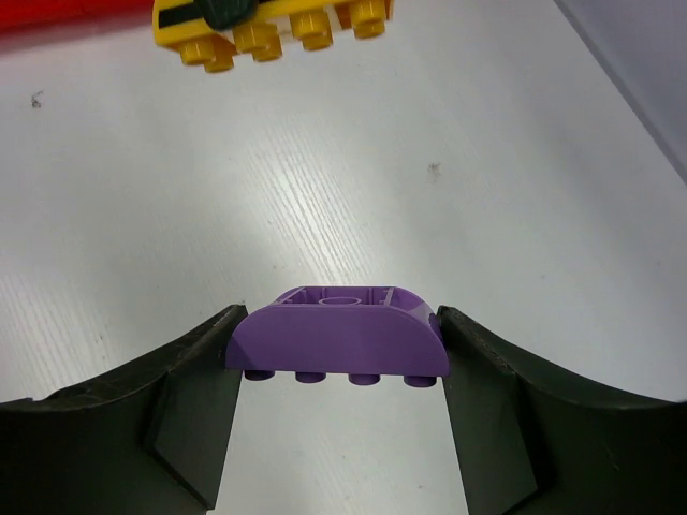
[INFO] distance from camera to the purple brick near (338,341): 0.114 metres.
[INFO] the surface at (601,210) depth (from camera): 0.419 metres.
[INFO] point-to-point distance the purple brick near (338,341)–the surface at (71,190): 0.324 metres.
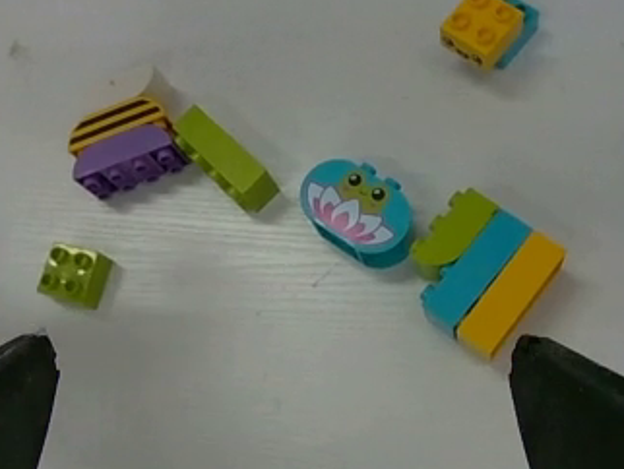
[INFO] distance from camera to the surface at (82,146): 0.442 metres.
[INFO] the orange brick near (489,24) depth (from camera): 0.406 metres.
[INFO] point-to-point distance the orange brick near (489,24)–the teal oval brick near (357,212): 0.121 metres.
